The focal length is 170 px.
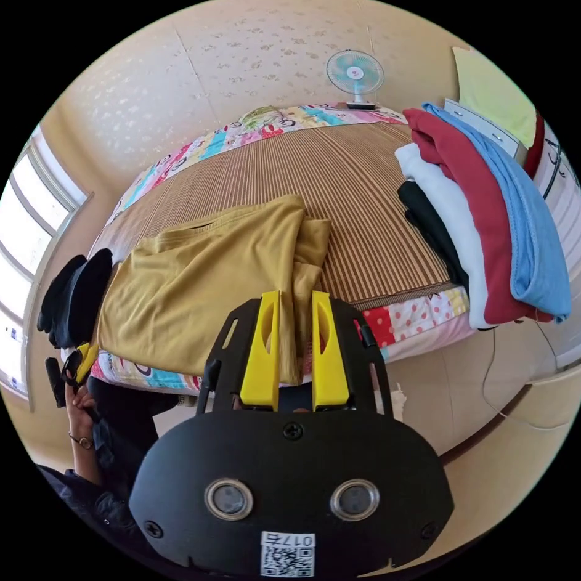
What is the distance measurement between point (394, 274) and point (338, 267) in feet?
0.254

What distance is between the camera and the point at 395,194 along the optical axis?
277mm

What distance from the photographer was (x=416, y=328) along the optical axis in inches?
6.89

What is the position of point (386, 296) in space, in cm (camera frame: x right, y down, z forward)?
(11.8, 0.7, 19.3)

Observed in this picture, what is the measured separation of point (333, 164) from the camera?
35.1cm

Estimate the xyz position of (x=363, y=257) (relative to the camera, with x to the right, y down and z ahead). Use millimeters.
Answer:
(100, -46, 225)

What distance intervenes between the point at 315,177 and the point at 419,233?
24.7cm

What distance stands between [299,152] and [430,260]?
1.485 feet

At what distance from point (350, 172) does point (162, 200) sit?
62.8cm

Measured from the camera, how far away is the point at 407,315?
0.181 metres

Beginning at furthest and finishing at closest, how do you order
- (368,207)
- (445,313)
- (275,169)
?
(275,169), (368,207), (445,313)

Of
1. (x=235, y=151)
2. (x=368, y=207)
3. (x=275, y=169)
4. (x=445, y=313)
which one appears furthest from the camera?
(x=235, y=151)

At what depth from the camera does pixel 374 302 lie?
194mm

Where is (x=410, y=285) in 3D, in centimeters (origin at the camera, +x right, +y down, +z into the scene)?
(15.6, -0.8, 19.4)

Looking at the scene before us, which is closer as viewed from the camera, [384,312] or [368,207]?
[384,312]

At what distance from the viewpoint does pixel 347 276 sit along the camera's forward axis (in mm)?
218

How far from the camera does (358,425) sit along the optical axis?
43 mm

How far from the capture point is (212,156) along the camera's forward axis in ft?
1.884

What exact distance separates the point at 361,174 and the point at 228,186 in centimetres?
32.6

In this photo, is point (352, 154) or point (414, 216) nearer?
point (414, 216)

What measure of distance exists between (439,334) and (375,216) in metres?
0.206

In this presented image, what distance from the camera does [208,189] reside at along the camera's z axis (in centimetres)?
41.6

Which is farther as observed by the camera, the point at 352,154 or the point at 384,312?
the point at 352,154
